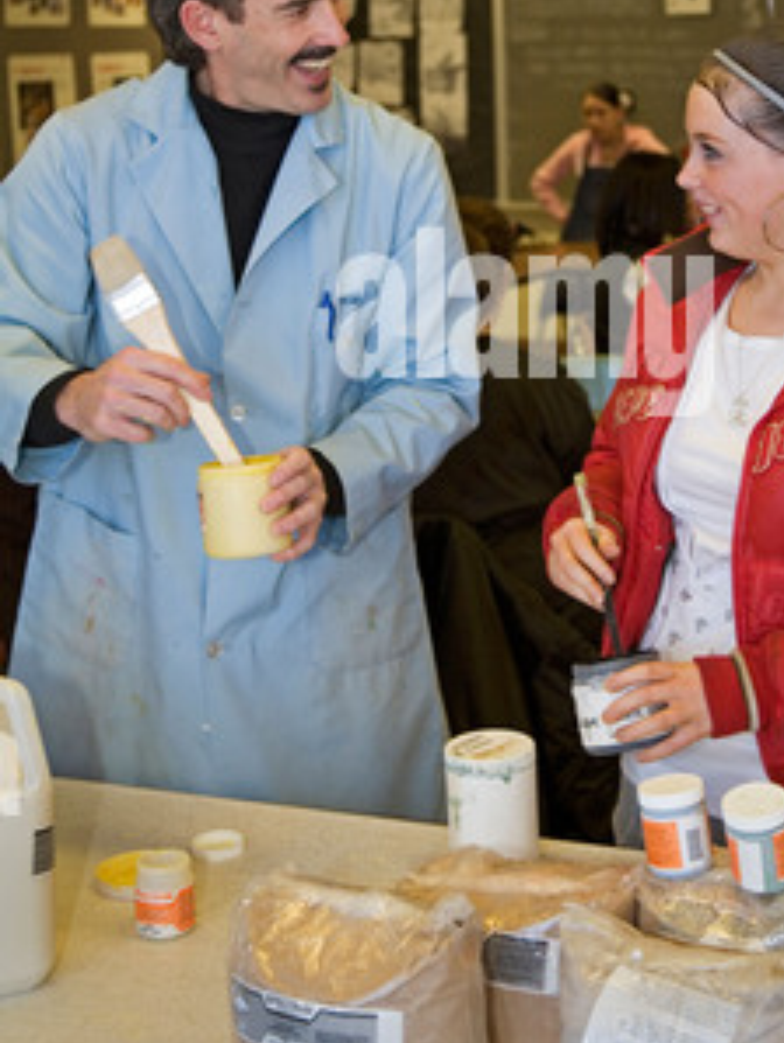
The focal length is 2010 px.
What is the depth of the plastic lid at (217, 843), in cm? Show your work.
Edge pixels: (190, 847), (245, 844)
Actual span ≈ 5.5 cm
Span in pixels = √((245 − 190)² + (847 − 844)²) = 55 px
Distance = focal length × actual span ÷ span in pixels = 2010 × 5.5 ÷ 55 = 201.0 cm
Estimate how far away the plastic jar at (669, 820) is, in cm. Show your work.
Edge pixels: (667, 774), (680, 879)
Actual span ≈ 8.2 cm
Span in pixels = √((680 − 667)² + (879 − 774)²) = 106 px
Distance = focal length × actual span ÷ span in pixels = 2010 × 8.2 ÷ 106 = 155.5 cm
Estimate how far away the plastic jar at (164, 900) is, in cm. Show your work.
Edge pixels: (165, 848), (165, 940)
Actual span ≈ 8.4 cm
Span in pixels = 940 − 848 = 92 px
Distance = focal length × actual span ÷ span in pixels = 2010 × 8.4 ÷ 92 = 183.5 cm
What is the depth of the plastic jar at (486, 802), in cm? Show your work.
Edge pixels: (500, 729), (500, 856)
Actual span ≈ 11.2 cm
Span in pixels = 856 − 729 = 127 px
Distance = focal length × actual span ÷ span in pixels = 2010 × 11.2 ÷ 127 = 177.3 cm
